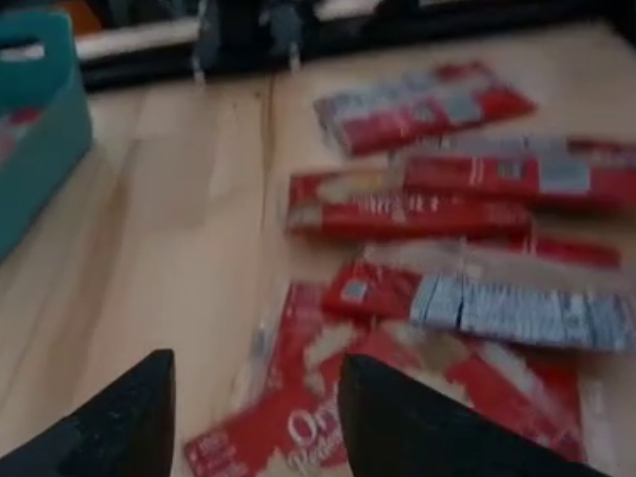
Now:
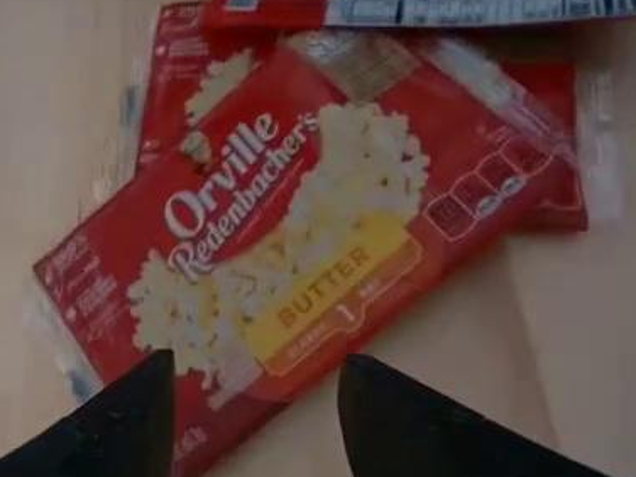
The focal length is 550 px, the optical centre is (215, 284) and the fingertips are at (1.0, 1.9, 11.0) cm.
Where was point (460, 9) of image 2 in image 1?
[498, 326]
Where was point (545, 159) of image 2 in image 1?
[559, 431]
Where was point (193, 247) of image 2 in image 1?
[307, 453]
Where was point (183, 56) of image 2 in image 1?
[305, 319]
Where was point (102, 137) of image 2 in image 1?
[236, 361]
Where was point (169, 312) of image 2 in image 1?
out of view
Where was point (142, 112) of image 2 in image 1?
[272, 352]
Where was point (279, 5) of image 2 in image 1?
[378, 301]
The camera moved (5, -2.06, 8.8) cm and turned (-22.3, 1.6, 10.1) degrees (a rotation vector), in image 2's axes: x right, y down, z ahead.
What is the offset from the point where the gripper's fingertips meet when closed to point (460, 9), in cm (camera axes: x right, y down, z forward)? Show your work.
Same point in image 1: (498, 326)
Lens distortion: too large to triangulate
Depth by eye ≈ 18.1 cm
Right of the camera ≈ 8.2 cm
Down from the camera ≈ -9.2 cm
Offset = (right, down, depth) − fingertips = (8.2, -9.2, 18.1) − (1.0, 1.9, 11.0) = (7.2, -11.1, 7.1) cm
Would the fingertips close on that exact spot? no
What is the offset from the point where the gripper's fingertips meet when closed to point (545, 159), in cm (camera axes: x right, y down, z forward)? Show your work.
Same point in image 1: (559, 431)
Lens distortion: small
Corrected for the turn = (559, 431) rotated by (22.3, -1.6, -10.1) degrees = (537, 154)
Parallax in x = 537 − 545 = -8 px, too small to triangulate
Depth by eye ≈ 16.6 cm
Right of the camera = (x − centre x) × depth / focal length = (545 − 215) × 16.6 / 550 = 10.0 cm
Down from the camera = (y − centre y) × depth / focal length = (159 − 284) × 16.6 / 550 = -3.8 cm
Offset = (right, down, depth) − fingertips = (10.0, -3.8, 16.6) − (1.0, 1.9, 11.0) = (9.0, -5.7, 5.6) cm
Would the fingertips close on that exact spot? no
